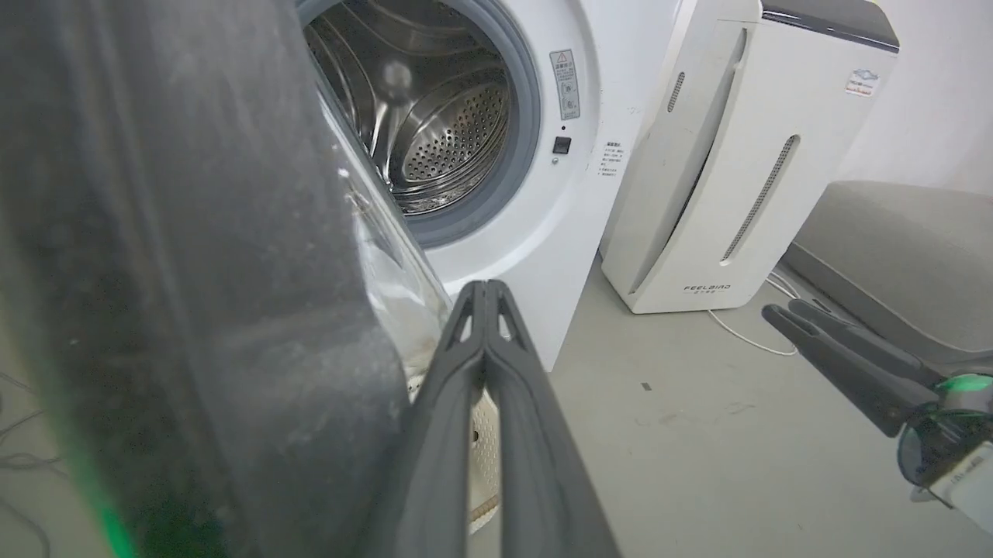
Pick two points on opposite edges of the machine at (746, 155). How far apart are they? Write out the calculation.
Actual span ≈ 39.7 cm
Edges: (655, 121), (826, 185)
Span in pixels = √((826 − 655)² + (185 − 121)²) = 183 px
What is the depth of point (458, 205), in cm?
53.9
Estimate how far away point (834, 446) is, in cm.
74.1
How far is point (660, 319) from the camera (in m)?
0.998
